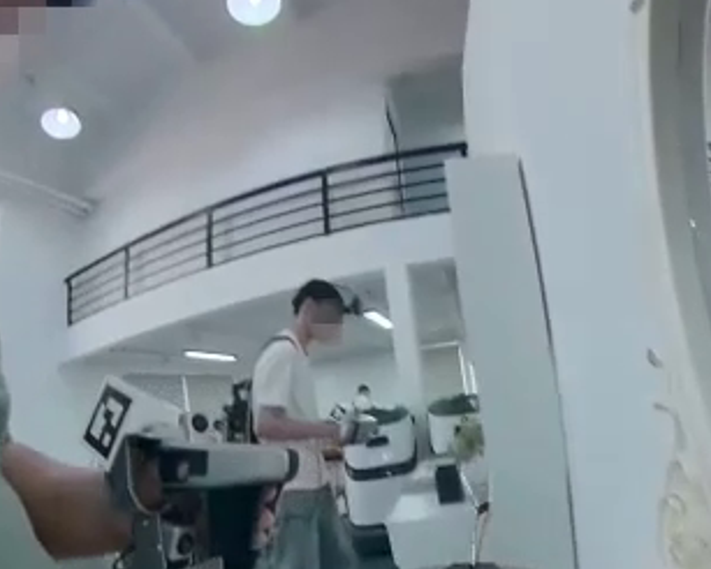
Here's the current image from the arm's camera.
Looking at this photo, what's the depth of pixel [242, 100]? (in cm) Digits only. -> 457.1
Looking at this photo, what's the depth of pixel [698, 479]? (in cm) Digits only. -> 18.2
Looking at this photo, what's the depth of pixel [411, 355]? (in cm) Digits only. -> 307.4
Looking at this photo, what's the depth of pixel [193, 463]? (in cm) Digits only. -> 23.1
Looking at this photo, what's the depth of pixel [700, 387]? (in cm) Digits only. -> 19.4
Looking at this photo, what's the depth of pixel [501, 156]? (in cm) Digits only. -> 112.8
